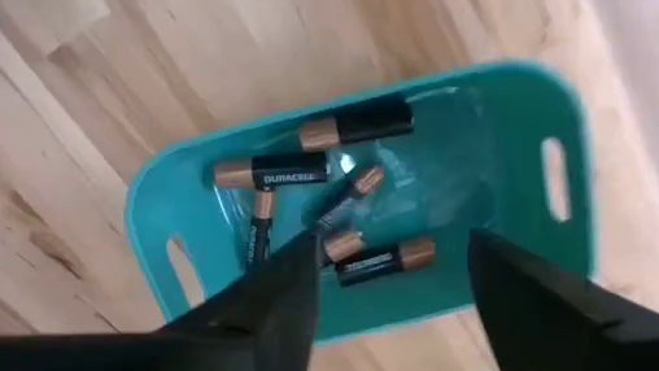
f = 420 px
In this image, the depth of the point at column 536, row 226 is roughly 18.1 cm.
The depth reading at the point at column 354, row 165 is 19.7 cm.
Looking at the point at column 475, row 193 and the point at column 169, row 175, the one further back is the point at column 475, row 193.
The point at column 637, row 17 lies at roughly 17.8 cm from the camera.
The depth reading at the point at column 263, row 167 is 18.5 cm.
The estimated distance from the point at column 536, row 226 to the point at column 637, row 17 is 10.5 cm.
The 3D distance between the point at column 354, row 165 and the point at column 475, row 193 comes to 6.0 cm.
